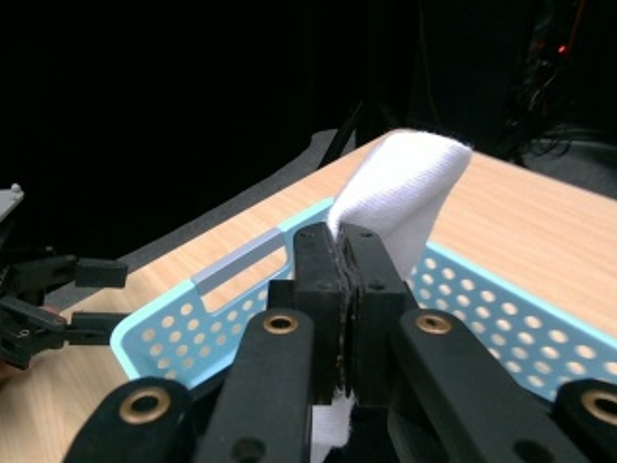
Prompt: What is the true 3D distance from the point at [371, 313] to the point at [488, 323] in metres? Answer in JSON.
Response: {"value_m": 0.243}

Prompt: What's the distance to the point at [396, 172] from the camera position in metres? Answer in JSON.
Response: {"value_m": 0.119}

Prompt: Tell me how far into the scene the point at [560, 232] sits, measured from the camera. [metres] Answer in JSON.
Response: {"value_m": 0.422}

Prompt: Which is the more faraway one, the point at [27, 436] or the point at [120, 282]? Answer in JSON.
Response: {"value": "point at [120, 282]"}

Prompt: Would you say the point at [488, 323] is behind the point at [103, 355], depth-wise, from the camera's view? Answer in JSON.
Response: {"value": false}

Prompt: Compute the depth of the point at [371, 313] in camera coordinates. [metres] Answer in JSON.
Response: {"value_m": 0.077}

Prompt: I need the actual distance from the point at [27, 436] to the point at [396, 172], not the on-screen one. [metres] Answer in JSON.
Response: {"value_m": 0.338}

